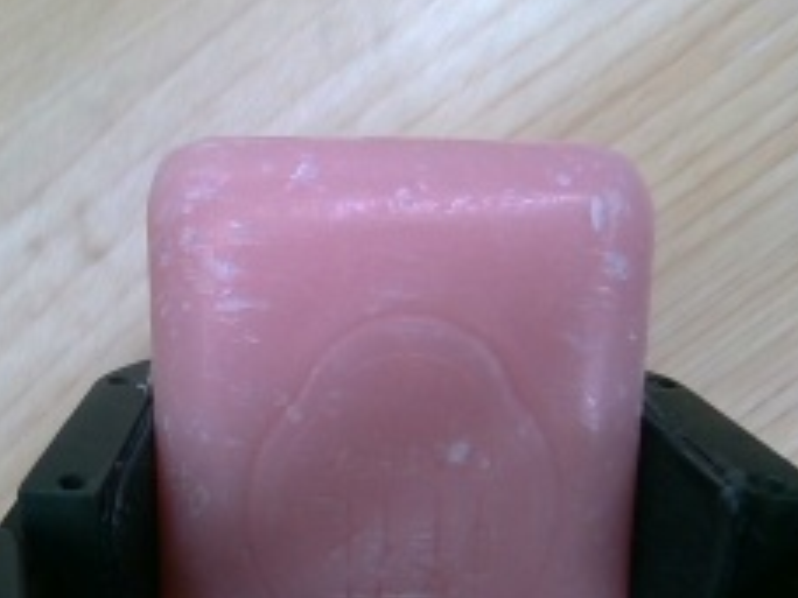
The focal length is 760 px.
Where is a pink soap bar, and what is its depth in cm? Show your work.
Location: (400, 281)
Endpoints: (162, 479), (631, 479)
Apparent size = 631 - 162 = 469 px
Physical size ≈ 5.2 cm
Depth = focal length * physical size / apparent size = 760 * 5.2 / 469 = 8.4 cm
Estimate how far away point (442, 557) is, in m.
0.082
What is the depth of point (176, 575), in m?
0.086
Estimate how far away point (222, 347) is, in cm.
7.9
